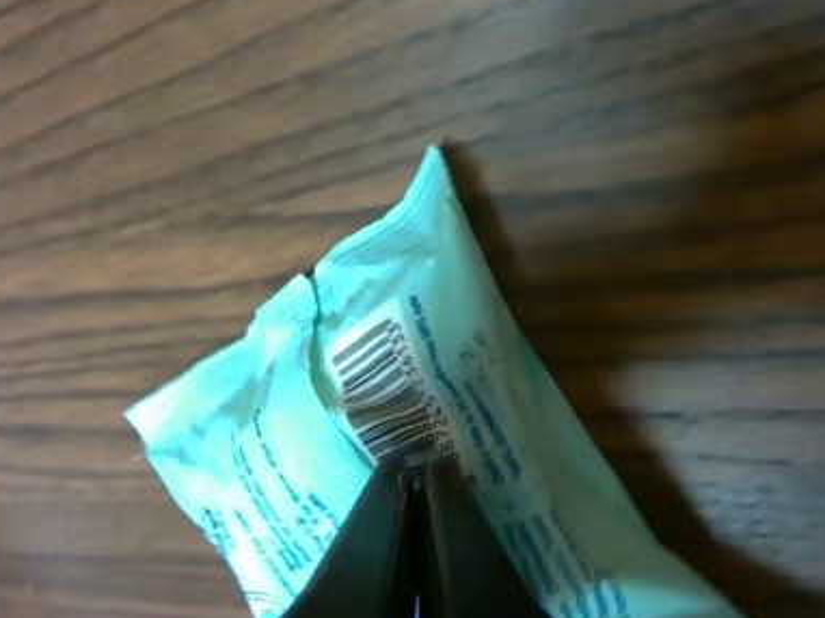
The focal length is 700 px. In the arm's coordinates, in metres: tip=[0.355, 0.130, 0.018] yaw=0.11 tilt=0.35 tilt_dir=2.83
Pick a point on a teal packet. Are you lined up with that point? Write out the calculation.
Teal packet: pixel (381, 364)
Where the gripper would land: (463, 403)
Gap right in the picture: about -0.009 m
Gap up in the picture: about 0.014 m
Picture right, in the arm's axes = (cos(yaw), sin(yaw)) = (cos(0.11), sin(0.11)) = (0.994, 0.110)
Picture up, in the arm's axes = (-sin(yaw), cos(yaw)) = (-0.110, 0.994)
Move = gap right * picture right + gap up * picture up = -0.009 * (0.994, 0.110) + 0.014 * (-0.110, 0.994) = (-0.010, 0.013) m
Target = tip + move = (0.355, 0.130) + (-0.010, 0.013) = (0.345, 0.143) m
Distance to move = sqrt((-0.010)^2 + 0.013^2) = 0.016 m
Lined up (within 0.02 m)? 0.016 < 0.02, so yes
